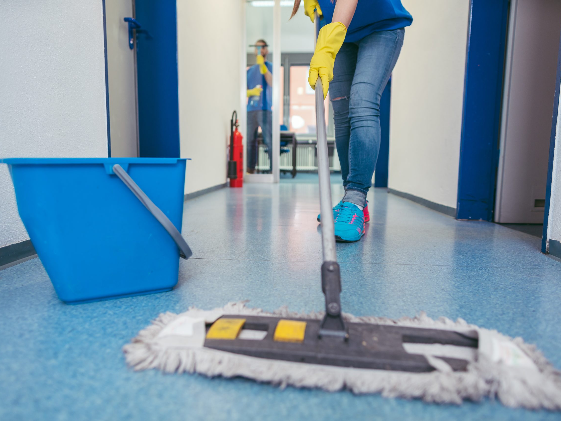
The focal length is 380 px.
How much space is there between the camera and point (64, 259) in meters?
0.63

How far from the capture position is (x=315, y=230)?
144cm

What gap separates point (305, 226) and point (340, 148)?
13.3 inches

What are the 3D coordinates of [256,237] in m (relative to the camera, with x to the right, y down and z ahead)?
(-0.08, 0.09, 1.30)

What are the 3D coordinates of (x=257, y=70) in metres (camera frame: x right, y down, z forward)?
(-0.28, -1.65, 4.48)

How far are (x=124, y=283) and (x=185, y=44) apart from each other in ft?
6.82

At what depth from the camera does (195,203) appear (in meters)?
2.30

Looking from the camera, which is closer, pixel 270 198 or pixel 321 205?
pixel 321 205

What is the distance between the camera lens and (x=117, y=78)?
6.53ft

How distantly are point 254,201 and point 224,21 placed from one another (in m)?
2.12

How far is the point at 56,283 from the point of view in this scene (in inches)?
25.5

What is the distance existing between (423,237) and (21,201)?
1174mm

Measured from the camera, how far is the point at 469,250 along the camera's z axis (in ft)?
3.76

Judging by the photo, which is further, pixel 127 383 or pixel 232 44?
pixel 232 44

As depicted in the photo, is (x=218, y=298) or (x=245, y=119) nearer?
(x=218, y=298)

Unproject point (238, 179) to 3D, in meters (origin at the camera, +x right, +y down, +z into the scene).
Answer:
(-0.41, -0.31, 3.75)

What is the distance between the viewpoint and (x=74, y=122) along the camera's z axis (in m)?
1.09

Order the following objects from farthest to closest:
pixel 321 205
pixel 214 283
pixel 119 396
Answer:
pixel 214 283, pixel 321 205, pixel 119 396

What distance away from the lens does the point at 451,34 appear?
6.10ft

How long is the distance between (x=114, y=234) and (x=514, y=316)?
0.69 m

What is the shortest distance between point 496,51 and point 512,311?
1378mm

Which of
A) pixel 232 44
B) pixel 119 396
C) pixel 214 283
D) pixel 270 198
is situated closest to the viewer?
pixel 119 396

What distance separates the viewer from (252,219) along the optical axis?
172 centimetres
